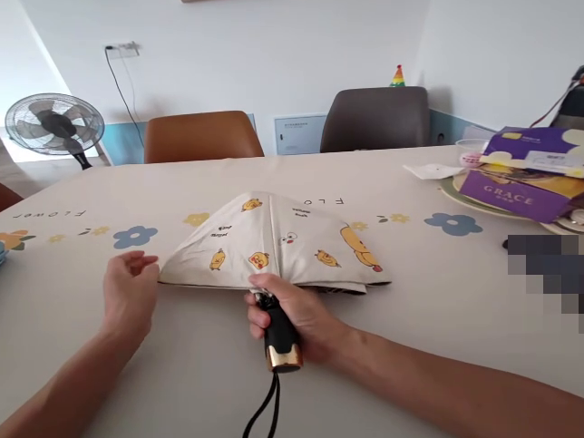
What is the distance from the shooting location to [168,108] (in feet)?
5.03

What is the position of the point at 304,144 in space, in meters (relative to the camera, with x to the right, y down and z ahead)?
(0.081, -0.655, 1.823)

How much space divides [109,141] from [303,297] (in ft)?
6.32

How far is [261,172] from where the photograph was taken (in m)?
0.71

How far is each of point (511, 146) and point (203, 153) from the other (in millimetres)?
871

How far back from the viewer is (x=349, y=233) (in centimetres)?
43.6

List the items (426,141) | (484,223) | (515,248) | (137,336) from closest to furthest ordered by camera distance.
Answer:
(137,336)
(515,248)
(484,223)
(426,141)

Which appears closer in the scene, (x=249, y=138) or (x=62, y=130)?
(x=249, y=138)

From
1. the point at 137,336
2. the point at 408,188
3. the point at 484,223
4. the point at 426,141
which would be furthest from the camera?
the point at 426,141

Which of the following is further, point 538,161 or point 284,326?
point 538,161

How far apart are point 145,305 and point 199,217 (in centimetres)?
27.7

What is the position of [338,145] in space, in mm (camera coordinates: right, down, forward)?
(216, -461, 1322)

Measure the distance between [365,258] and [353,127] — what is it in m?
1.08

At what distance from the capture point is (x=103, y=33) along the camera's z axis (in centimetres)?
118.1

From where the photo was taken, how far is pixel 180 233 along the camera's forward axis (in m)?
0.50

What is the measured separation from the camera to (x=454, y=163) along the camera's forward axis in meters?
0.68

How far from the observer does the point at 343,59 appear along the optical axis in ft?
4.26

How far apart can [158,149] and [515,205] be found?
1.01 m

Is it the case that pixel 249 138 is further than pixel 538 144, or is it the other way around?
pixel 249 138

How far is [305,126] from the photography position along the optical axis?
1.68 m

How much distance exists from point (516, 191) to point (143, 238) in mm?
611

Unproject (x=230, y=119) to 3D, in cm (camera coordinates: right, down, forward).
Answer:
(-22.9, -48.8, 97.3)

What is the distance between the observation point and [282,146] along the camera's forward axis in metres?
1.83
